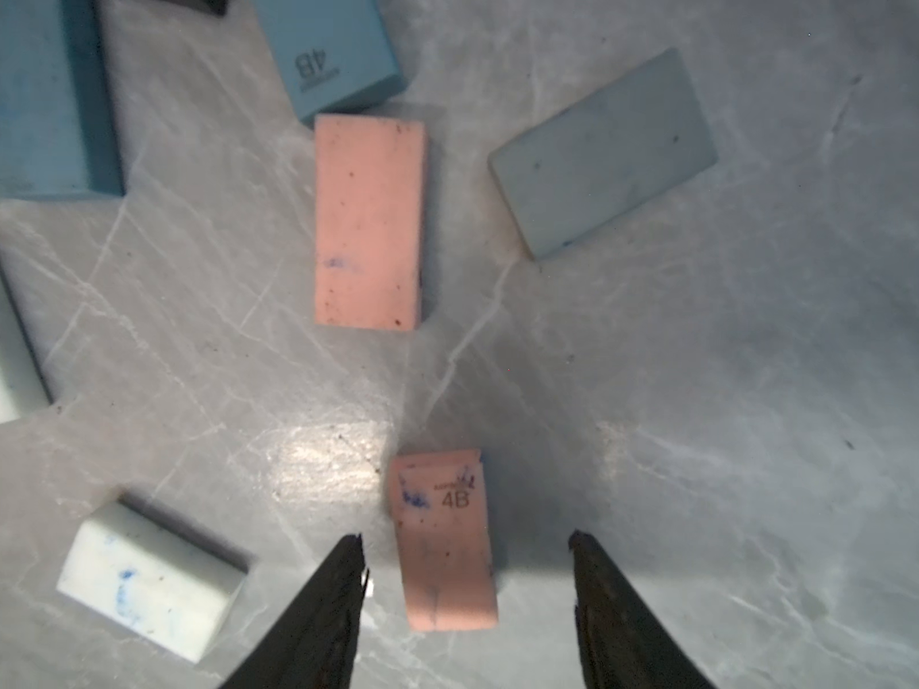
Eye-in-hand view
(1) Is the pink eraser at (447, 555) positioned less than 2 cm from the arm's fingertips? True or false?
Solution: True.
